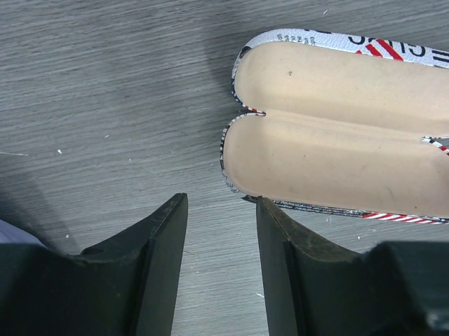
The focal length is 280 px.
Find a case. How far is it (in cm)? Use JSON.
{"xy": [340, 132], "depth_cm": 18.1}
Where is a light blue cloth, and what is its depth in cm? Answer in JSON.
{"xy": [11, 234], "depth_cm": 19.6}
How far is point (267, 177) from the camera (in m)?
0.167
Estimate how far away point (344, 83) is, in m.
0.164
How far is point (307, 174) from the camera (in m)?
0.176
